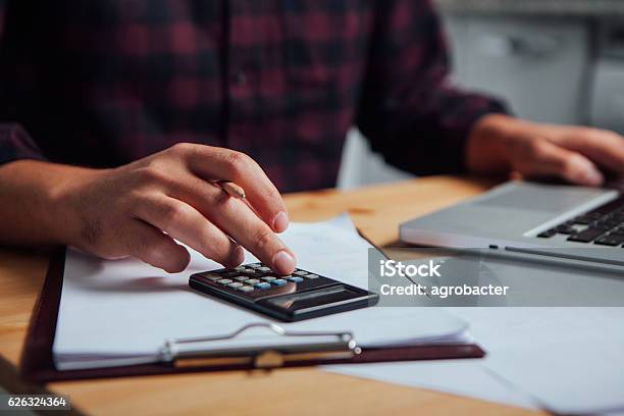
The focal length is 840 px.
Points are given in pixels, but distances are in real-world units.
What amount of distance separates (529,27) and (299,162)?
1.45 metres

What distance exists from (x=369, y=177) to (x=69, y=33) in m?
1.76

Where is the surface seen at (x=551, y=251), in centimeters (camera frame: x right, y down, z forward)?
(17, 3, 62)

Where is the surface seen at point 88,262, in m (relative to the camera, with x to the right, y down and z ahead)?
(-0.16, 0.04, 0.62)

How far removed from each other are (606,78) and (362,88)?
1192 millimetres

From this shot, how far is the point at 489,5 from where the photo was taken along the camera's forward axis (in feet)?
8.17

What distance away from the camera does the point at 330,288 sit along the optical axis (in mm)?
521

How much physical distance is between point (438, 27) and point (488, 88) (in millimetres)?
1276

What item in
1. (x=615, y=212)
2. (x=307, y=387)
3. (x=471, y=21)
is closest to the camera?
(x=307, y=387)

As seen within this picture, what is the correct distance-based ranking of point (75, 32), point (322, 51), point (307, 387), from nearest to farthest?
point (307, 387) < point (75, 32) < point (322, 51)

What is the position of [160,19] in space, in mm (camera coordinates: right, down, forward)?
(-186, -232, 1039)

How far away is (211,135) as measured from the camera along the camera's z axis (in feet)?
3.62

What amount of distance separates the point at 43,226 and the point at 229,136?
1.53ft

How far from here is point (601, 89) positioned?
230cm

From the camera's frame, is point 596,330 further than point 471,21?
No

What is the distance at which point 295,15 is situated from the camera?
116 centimetres

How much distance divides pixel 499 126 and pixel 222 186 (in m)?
0.58

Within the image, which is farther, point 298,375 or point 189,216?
point 189,216

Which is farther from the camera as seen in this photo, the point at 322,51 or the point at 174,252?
the point at 322,51

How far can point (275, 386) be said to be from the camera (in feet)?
1.34

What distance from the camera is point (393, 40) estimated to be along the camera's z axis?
4.31 ft

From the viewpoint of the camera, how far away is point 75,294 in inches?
21.2

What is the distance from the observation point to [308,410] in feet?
1.26
